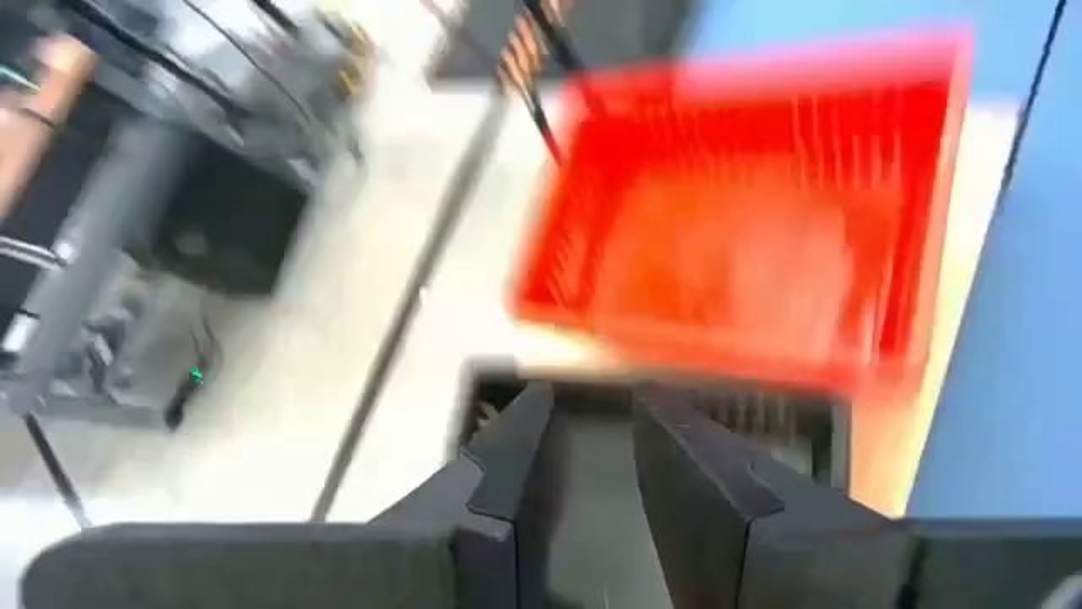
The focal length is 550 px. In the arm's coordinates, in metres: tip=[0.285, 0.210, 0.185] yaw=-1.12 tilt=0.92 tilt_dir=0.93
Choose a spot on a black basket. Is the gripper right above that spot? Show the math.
Black basket: at (761, 413)
Going straight down, the gripper lands at: (780, 498)
Gap right in the picture: about 0.015 m, after correcting for the viewing angle (in raw pixels, the point is left of the landing spot)
Gap up in the picture: about 0.016 m
Picture right, in the arm's axes = (cos(yaw), sin(yaw)) = (cos(-1.12), sin(-1.12)) = (0.436, -0.900)
Picture up, in the arm's axes = (-sin(yaw), cos(yaw)) = (0.900, 0.436)
Move = gap right * picture right + gap up * picture up = 0.015 * (0.436, -0.900) + 0.016 * (0.900, 0.436) = (0.021, -0.007) m
New position = tip + move = (0.285, 0.210) + (0.021, -0.007) = (0.306, 0.203) m
Length of the move = sqrt(0.021^2 + (-0.007)^2) = 0.022 m
Lined up (within 0.02 m)? 0.022 >= 0.02, so no
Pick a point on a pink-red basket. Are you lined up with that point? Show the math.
Pink-red basket: at (746, 220)
Going straight down, the gripper lands at: (780, 498)
Gap right in the picture: about 0.016 m, after correcting for the viewing angle (in raw pixels, the point is left of the landing spot)
Gap up in the picture: about 0.113 m
Picture right, in the arm's axes = (cos(yaw), sin(yaw)) = (cos(-1.12), sin(-1.12)) = (0.436, -0.900)
Picture up, in the arm's axes = (-sin(yaw), cos(yaw)) = (0.900, 0.436)
Move = gap right * picture right + gap up * picture up = 0.016 * (0.436, -0.900) + 0.113 * (0.900, 0.436) = (0.109, 0.035) m
New position = tip + move = (0.285, 0.210) + (0.109, 0.035) = (0.394, 0.245) m
Length of the move = sqrt(0.109^2 + 0.035^2) = 0.114 m
Lined up (within 0.02 m)? 0.114 >= 0.02, so no
